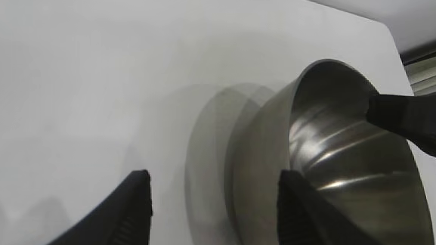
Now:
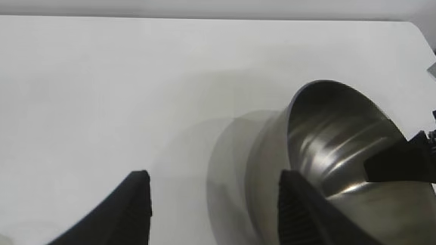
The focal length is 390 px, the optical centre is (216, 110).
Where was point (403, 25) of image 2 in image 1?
[378, 25]
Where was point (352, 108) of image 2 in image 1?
[355, 95]
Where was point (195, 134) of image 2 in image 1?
[176, 99]
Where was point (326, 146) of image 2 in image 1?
[318, 133]
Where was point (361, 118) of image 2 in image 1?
[362, 107]
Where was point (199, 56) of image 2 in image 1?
[186, 9]
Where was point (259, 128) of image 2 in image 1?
[245, 105]
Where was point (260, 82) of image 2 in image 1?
[248, 53]
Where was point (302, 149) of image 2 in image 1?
[292, 134]
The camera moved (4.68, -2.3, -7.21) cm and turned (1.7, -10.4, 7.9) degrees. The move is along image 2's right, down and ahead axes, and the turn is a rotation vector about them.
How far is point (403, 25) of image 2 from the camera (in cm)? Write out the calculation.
In image 1: (378, 25)
Lens distortion: small
Without the rotation = (378, 25) rotated by (-1.7, 10.4, -7.9) degrees = (453, 1)
Disparity in x = 453 − 403 = 50 px
Pixels from centre = 453 − 216 = 237 px
Depth = (focal length × move right − pixels from centre × move ahead) / disparity = (390 × 4.68 − 237 × (-7.21)) / 50 = (1825.2 − (-1708.77)) / 50 = 3533.97 / 50 = 70.7 cm
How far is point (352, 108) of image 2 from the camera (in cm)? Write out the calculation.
In image 1: (355, 95)
Lens distortion: small
Without the rotation = (355, 95) rotated by (-1.7, 10.4, -7.9) degrees = (438, 80)
Disparity in x = 438 − 352 = 86 px
Pixels from centre = 438 − 216 = 222 px
Depth = (focal length × move right − pixels from centre × move ahead) / disparity = (390 × 4.68 − 222 × (-7.21)) / 86 = (1825.2 − (-1600.62)) / 86 = 3425.82 / 86 = 39.8 cm
